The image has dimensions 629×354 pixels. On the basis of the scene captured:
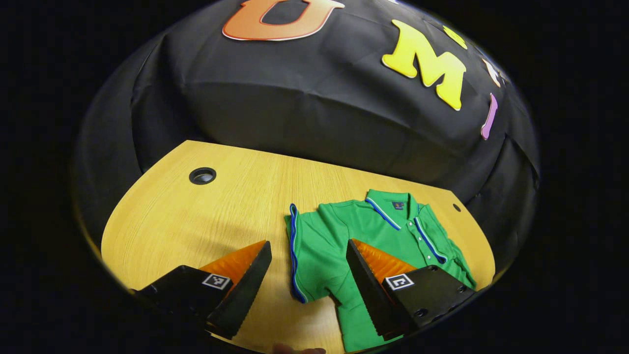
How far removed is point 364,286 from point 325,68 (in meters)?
0.405

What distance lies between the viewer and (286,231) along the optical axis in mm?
200

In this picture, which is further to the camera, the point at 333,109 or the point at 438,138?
the point at 438,138

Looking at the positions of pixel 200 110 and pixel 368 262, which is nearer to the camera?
pixel 368 262

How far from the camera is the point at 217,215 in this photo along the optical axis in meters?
0.182

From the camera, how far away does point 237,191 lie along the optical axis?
0.235 m

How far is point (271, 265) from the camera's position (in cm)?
14.7

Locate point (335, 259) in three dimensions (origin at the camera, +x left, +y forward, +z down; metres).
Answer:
(-0.029, 0.175, 0.116)

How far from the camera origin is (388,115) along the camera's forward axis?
0.336 m

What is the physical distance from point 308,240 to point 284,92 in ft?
1.071

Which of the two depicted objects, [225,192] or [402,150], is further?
[402,150]

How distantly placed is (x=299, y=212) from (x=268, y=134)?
0.237 m

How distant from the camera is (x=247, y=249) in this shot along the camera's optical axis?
11.6 cm

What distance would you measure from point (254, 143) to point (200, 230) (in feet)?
0.905

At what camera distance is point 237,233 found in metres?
0.170

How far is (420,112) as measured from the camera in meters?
0.325

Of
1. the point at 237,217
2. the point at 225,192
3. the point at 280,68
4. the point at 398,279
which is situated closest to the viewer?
the point at 398,279

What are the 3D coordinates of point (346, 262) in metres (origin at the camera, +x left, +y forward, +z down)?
(-0.043, 0.174, 0.123)

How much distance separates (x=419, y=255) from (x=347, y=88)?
16.36 inches

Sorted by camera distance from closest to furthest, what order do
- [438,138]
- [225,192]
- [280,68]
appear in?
[225,192]
[280,68]
[438,138]

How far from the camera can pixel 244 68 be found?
0.239 meters

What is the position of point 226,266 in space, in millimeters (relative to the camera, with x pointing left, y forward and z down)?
(63, 84, 72)

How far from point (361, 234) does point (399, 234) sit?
8.8 centimetres
